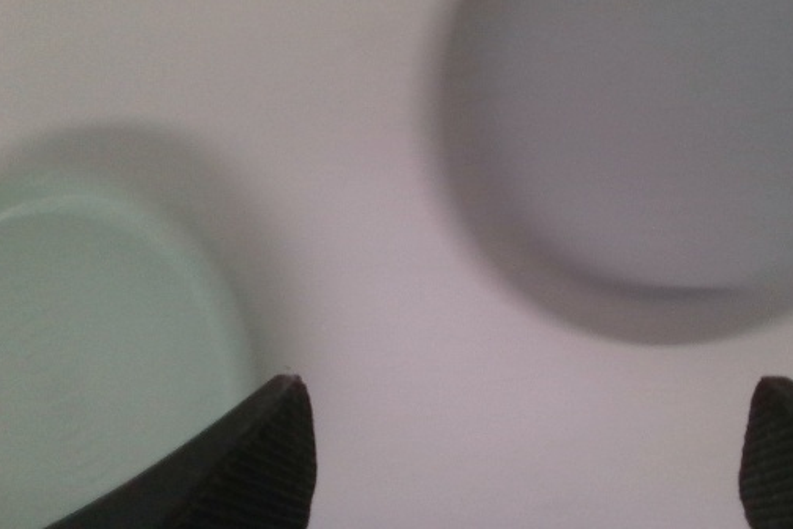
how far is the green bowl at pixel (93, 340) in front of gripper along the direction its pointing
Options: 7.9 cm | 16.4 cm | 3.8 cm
16.4 cm
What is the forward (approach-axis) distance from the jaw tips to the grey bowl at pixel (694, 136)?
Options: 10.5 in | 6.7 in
6.7 in
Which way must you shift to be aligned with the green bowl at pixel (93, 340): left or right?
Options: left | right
left
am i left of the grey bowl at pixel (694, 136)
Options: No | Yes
Yes
